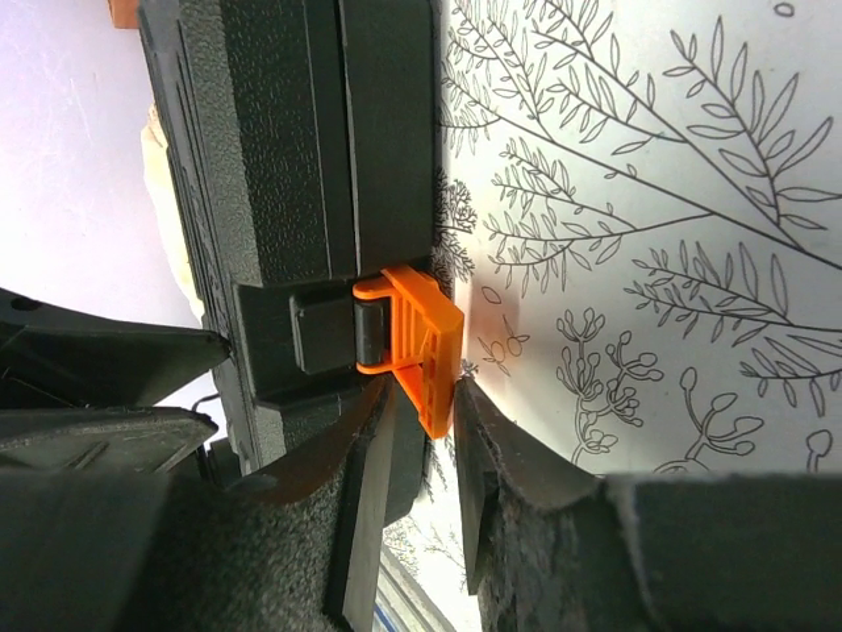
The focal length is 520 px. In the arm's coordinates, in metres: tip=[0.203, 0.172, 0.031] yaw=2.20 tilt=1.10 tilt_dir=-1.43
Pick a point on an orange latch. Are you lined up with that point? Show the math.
Orange latch: pixel (422, 358)
Where the gripper would land if lowered vertically: (424, 385)
Gap right in the image ≈ 0.000 m
Gap up in the image ≈ 0.009 m
Image right, in the arm's axes = (cos(yaw), sin(yaw)) = (cos(2.20), sin(2.20)) = (-0.589, 0.808)
Image up, in the arm's axes = (-sin(yaw), cos(yaw)) = (-0.808, -0.589)
Move = gap right · image right + gap up · image up = 0.000 · (-0.589, 0.808) + 0.009 · (-0.808, -0.589) = (-0.007, -0.005) m
Goal = tip + move = (0.203, 0.172) + (-0.007, -0.005) = (0.196, 0.167) m
Distance to move = √((-0.007)² + (-0.005)²) = 0.009 m
Lined up (within 0.02 m)? 0.009 < 0.02, so yes
